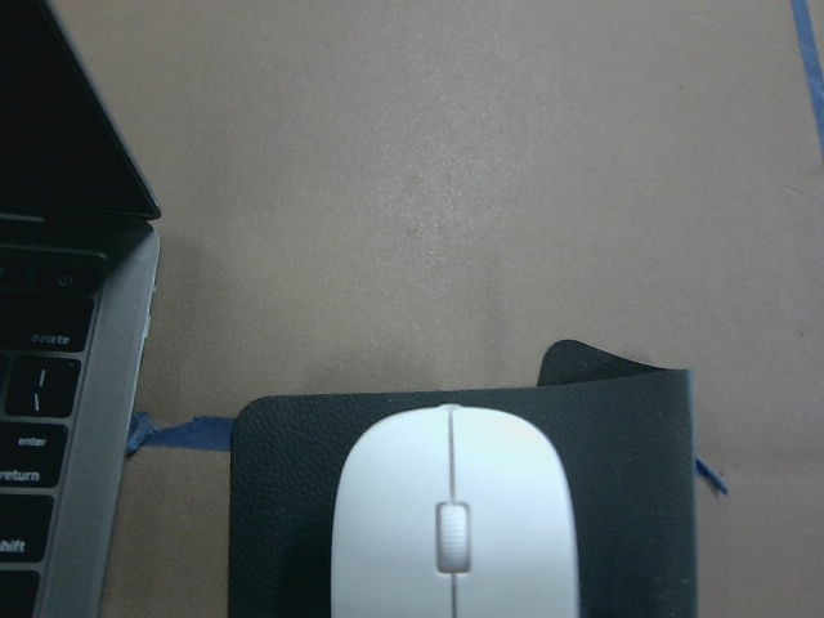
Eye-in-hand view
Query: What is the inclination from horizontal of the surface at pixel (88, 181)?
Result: 84 degrees
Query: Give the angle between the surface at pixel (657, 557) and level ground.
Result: 11 degrees
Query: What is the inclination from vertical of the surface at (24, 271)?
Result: 88 degrees
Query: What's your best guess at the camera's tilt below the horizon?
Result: 68 degrees
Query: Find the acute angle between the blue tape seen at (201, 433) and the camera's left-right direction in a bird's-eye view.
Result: 0 degrees
